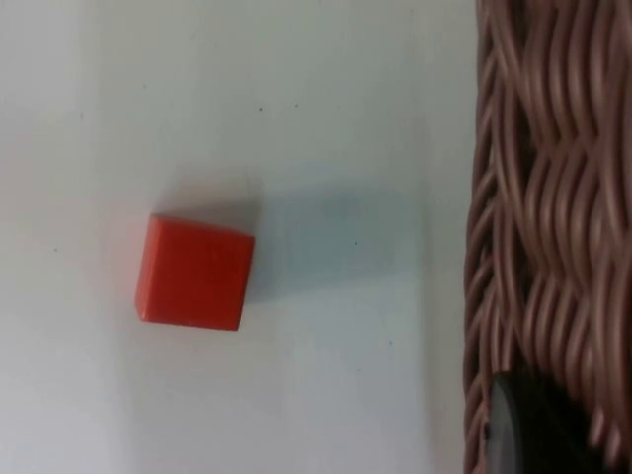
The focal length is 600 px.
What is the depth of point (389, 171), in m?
0.23
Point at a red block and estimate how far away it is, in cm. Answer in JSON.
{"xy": [196, 264], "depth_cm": 18.0}
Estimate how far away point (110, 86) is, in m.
0.19
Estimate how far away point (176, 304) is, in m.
0.18
